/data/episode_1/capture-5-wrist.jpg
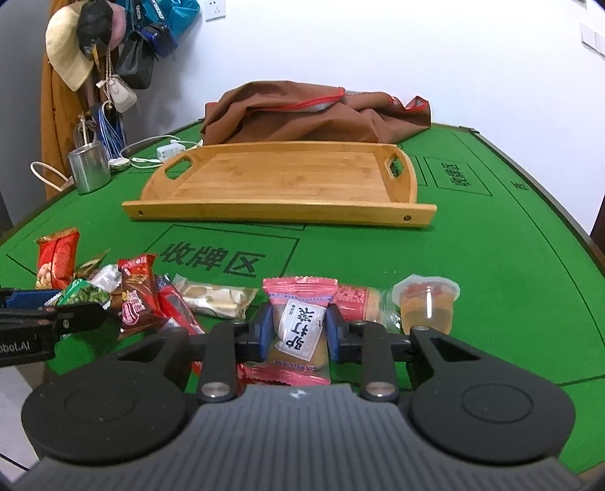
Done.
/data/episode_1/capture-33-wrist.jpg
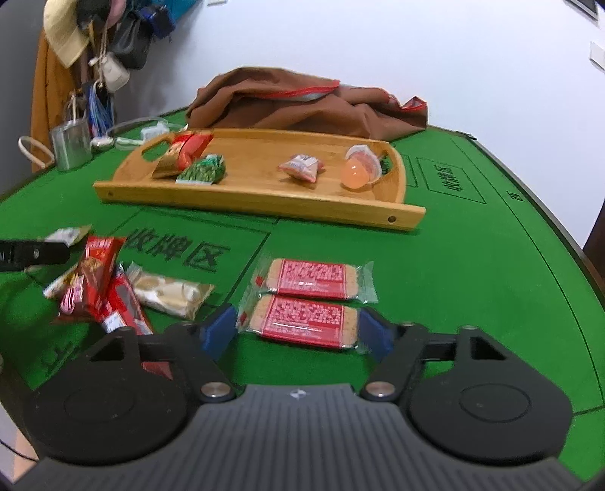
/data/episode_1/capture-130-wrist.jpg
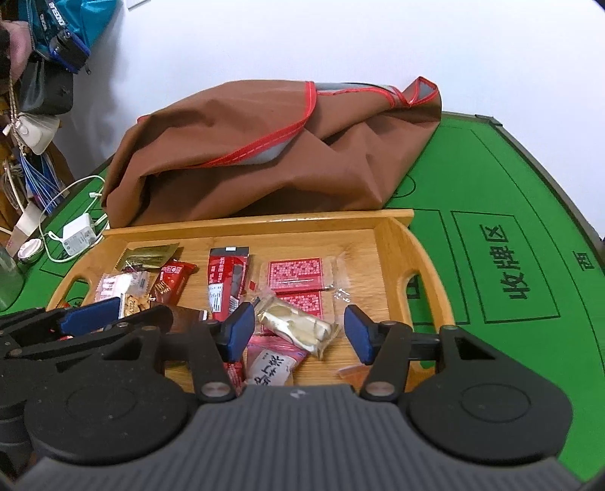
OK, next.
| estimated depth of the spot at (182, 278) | 24.5 cm |
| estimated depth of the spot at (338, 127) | 31.7 cm |
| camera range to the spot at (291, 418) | 4.8 cm |
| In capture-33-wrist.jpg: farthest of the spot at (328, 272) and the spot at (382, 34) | The spot at (382, 34) |
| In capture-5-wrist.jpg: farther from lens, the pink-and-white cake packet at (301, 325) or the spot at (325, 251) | The spot at (325, 251) |
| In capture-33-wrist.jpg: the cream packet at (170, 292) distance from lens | 16.8 cm |
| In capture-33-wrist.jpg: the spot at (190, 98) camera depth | 95.5 cm |
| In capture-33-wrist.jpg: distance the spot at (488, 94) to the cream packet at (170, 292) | 99.7 cm |
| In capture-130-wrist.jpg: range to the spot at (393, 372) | 6.4 cm |
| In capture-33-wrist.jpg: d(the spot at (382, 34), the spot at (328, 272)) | 85.0 cm |
